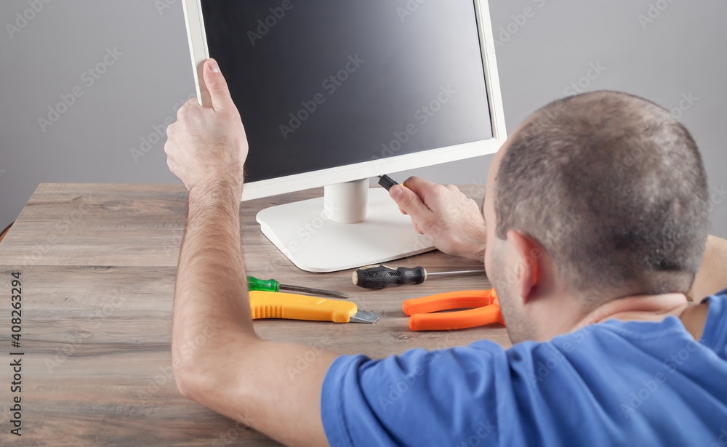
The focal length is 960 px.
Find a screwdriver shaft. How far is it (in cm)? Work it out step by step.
Location: (315, 291)
Edge pixels: (280, 286), (347, 296)
Apparent size = sqrt((347 - 280)**2 + (296 - 286)**2) = 68 px
Actual size ~ 8.8 cm
Distance = focal length * actual size / apparent size = 960 * 8.8 / 68 = 124.2 cm
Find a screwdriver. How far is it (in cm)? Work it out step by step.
Location: (398, 276)
Edge pixels: (353, 278), (483, 272)
Apparent size = sqrt((483 - 353)**2 + (278 - 272)**2) = 130 px
Actual size ~ 16.9 cm
Distance = focal length * actual size / apparent size = 960 * 16.9 / 130 = 124.8 cm
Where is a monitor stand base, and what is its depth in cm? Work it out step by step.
Location: (342, 239)
Edge pixels: (263, 232), (430, 240)
Apparent size = sqrt((430 - 263)**2 + (240 - 232)**2) = 167 px
Actual size ~ 24.0 cm
Distance = focal length * actual size / apparent size = 960 * 24.0 / 167 = 138.0 cm
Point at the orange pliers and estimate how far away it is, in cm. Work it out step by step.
Location: (453, 319)
Edge pixels: (404, 312), (499, 307)
Apparent size = sqrt((499 - 404)**2 + (312 - 307)**2) = 95 px
Actual size ~ 11.7 cm
Distance = focal length * actual size / apparent size = 960 * 11.7 / 95 = 118.2 cm
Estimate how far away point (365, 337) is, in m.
1.142
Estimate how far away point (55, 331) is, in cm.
112.6
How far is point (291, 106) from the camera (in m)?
1.268
